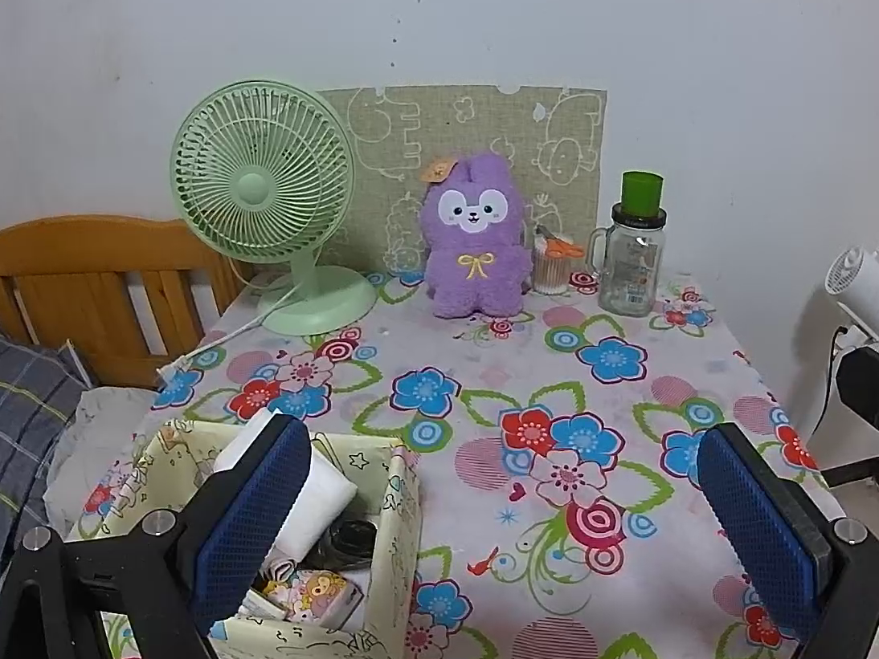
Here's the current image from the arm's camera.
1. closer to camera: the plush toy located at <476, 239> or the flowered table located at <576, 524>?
flowered table
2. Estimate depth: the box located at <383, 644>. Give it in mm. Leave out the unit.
201
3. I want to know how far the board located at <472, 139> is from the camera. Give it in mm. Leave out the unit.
689
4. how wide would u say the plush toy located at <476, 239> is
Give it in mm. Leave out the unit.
130
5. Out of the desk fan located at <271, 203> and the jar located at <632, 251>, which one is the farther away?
jar
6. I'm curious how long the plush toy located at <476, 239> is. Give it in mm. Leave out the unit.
223
